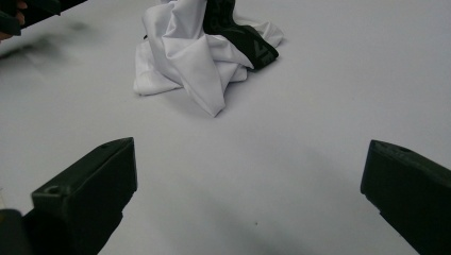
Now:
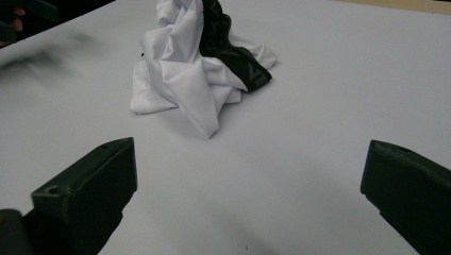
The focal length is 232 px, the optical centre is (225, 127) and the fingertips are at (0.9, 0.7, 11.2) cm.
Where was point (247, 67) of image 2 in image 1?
[253, 44]
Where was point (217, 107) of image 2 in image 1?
[223, 84]
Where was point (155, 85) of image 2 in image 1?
[159, 65]
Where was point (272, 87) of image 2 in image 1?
[279, 65]
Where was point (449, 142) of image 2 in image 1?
out of view
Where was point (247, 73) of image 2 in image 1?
[253, 50]
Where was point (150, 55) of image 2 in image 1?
[152, 33]
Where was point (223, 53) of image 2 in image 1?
[228, 31]
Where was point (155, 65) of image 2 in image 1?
[158, 42]
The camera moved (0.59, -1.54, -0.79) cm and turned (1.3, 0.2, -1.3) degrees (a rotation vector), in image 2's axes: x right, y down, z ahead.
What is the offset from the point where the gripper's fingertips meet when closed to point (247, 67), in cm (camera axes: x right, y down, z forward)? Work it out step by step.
In image 1: (253, 44)
Lens distortion: small
Without the rotation = (253, 44) rotated by (-1.3, -0.2, 1.3) degrees = (254, 51)
Disparity in y = 51 − 67 = -16 px
Pixels from centre = 51 − 127 = -76 px
Depth = (focal length × move down − pixels from centre × move ahead) ÷ disparity = (232 × (-1.54) − (-76) × (-0.79)) ÷ (-16) = (-357.28 − 60.04) ÷ (-16) = -417.32 ÷ (-16) = 26.1 cm
Right of the camera = (x − centre x) × depth ÷ focal length = (247 − 225) × 26.1 ÷ 232 = 2.5 cm
Down from the camera = (y − centre y) × depth ÷ focal length = (67 − 127) × 26.1 ÷ 232 = -6.8 cm
Offset = (right, down, depth) − fingertips = (2.5, -6.8, 26.1) − (0.9, 0.7, 11.2) = (1.6, -7.5, 14.9) cm
If I closed now, would that point be between the fingertips? no
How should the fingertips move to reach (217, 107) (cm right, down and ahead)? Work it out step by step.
In image 1: (223, 84)
Lens distortion: small
Without the rotation = (223, 84) rotated by (-1.3, -0.2, 1.3) degrees = (223, 89)
Disparity in y = 89 − 107 = -18 px
Pixels from centre = 89 − 127 = -38 px
Depth = (focal length × move down − pixels from centre × move ahead) ÷ disparity = (232 × (-1.54) − (-38) × (-0.79)) ÷ (-18) = (-357.28 − 30.02) ÷ (-18) = -387.3 ÷ (-18) = 21.5 cm
Right of the camera = (x − centre x) × depth ÷ focal length = (217 − 225) × 21.5 ÷ 232 = -0.7 cm
Down from the camera = (y − centre y) × depth ÷ focal length = (107 − 127) × 21.5 ÷ 232 = -1.9 cm
Offset = (right, down, depth) − fingertips = (-0.7, -1.9, 21.5) − (0.9, 0.7, 11.2) = (-1.6, -2.6, 10.3) cm
If I closed now, would that point be between the fingertips? no
